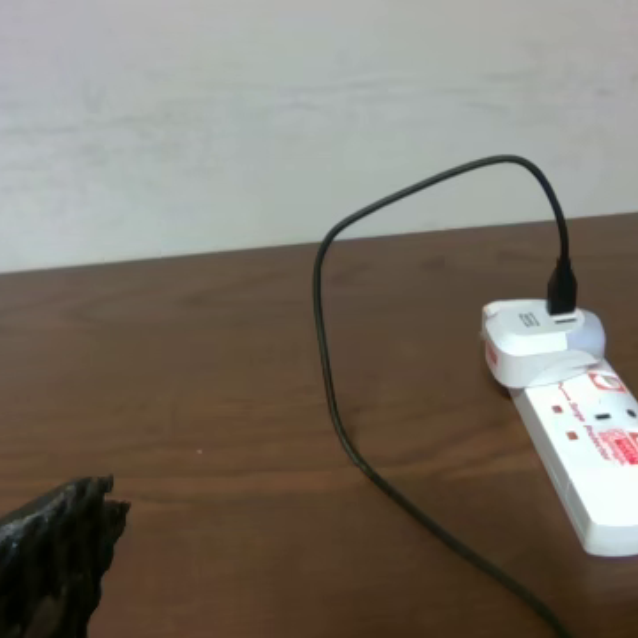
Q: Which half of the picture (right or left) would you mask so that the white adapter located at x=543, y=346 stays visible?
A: left
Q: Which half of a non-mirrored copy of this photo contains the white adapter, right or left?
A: right
